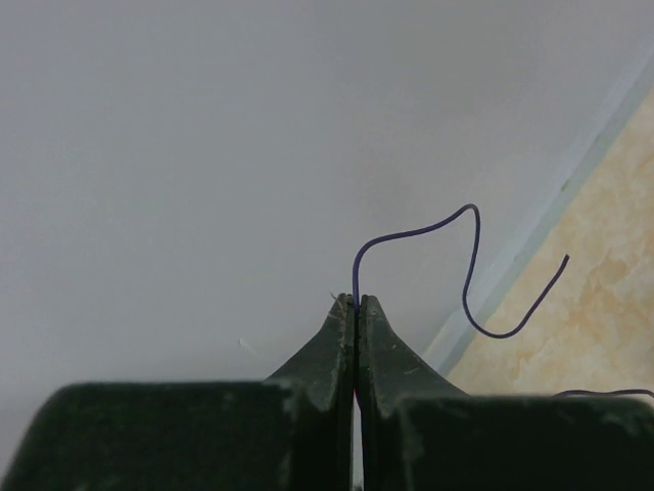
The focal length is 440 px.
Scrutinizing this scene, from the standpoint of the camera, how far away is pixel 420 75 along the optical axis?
36.8 cm

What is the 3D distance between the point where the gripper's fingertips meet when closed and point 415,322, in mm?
412

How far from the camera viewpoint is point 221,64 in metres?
0.326

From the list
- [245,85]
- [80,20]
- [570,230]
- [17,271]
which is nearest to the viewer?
[80,20]

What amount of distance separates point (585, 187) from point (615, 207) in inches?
1.63

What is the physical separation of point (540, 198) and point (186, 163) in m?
0.370

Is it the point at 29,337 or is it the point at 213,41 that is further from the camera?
the point at 29,337

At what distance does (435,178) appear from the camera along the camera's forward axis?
43.1cm

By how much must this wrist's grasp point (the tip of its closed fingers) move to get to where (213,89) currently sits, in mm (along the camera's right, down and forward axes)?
(-95, -135, 185)

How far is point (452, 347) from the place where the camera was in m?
0.543

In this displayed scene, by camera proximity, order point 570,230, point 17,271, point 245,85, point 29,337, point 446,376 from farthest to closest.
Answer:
point 446,376 > point 570,230 > point 29,337 > point 17,271 > point 245,85

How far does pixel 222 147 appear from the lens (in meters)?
0.359

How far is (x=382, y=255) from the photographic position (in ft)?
1.533

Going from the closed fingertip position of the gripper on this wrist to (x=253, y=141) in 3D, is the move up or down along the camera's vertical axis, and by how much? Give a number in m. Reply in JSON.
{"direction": "up", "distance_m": 0.103}

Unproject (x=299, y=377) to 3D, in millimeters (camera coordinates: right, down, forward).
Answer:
(-5, 24, 80)

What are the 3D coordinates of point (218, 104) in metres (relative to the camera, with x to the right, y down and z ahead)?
(-0.082, -0.107, 0.341)

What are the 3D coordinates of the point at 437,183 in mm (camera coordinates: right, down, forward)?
(111, -62, 435)

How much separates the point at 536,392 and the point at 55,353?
46.4cm

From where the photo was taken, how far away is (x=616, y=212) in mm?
402

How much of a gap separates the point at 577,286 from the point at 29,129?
481mm

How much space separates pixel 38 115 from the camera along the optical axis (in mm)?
316

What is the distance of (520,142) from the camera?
1.427 feet

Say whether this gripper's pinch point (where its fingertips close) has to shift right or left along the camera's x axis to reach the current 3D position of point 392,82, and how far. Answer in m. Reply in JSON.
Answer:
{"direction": "right", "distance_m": 0.045}

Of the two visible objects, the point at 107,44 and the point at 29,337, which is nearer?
the point at 107,44

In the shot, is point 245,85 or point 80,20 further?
point 245,85

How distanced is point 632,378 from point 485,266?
19.7 centimetres

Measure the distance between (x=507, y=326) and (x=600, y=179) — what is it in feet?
0.600
